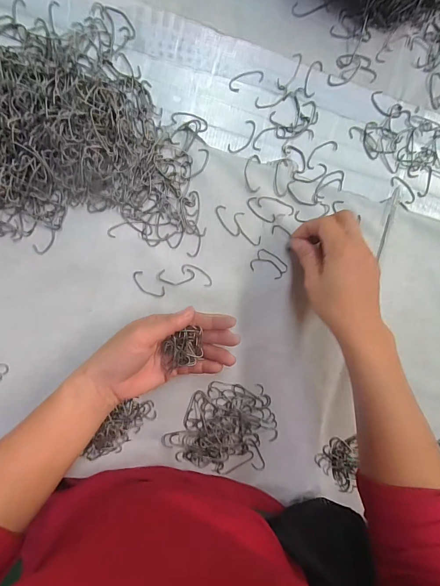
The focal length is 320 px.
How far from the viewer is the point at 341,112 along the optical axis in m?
0.340

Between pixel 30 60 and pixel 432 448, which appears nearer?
pixel 432 448

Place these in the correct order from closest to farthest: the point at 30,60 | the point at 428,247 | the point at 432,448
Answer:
the point at 432,448, the point at 30,60, the point at 428,247

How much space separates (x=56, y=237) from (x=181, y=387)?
8.12 inches

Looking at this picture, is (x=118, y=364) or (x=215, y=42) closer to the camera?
(x=118, y=364)

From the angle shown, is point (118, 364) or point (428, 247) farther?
point (428, 247)

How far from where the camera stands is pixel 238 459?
0.376m

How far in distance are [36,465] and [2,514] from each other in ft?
0.129

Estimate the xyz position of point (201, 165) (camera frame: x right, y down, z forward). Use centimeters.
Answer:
(-1.9, -13.2, 33.4)

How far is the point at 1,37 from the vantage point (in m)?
0.303

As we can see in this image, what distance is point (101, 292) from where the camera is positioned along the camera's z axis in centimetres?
33.8

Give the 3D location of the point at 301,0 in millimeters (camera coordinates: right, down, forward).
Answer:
(82, -295, 325)

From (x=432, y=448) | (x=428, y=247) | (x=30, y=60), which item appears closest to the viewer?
(x=432, y=448)

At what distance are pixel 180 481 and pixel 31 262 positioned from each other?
0.273m

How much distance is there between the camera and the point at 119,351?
293 mm

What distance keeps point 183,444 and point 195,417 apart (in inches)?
1.32

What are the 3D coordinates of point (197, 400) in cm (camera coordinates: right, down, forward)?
(-2.5, 12.1, 36.3)

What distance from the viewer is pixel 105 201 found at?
325 mm

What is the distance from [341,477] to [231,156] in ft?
1.299

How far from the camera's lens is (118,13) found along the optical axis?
1.016 ft

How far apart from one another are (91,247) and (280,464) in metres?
0.326

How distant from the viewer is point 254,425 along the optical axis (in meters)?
0.372

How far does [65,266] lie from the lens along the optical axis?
0.330 metres
